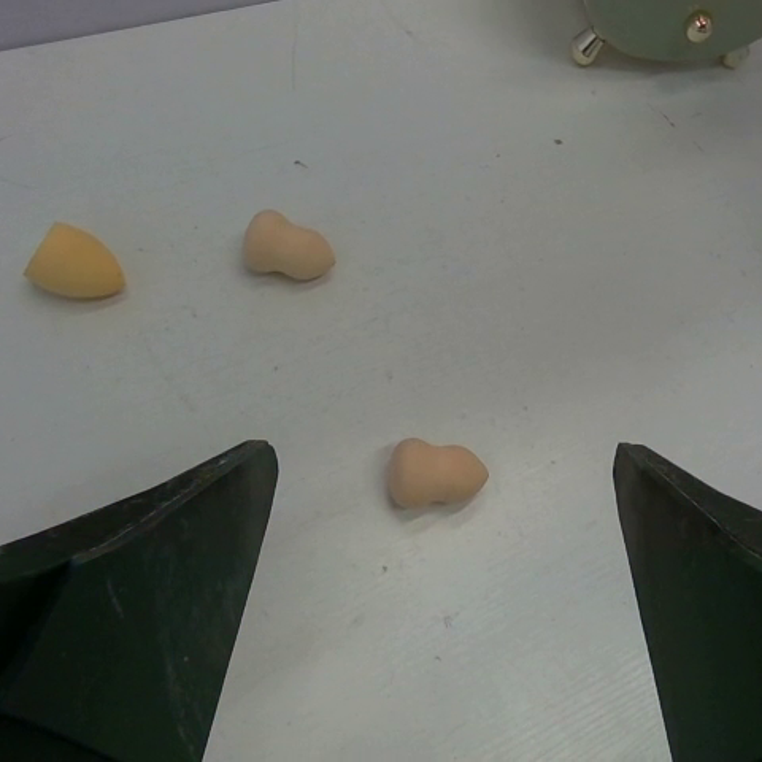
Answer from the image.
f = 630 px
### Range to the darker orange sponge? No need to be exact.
35 centimeters.

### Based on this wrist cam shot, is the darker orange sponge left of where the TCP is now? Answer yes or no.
Yes.

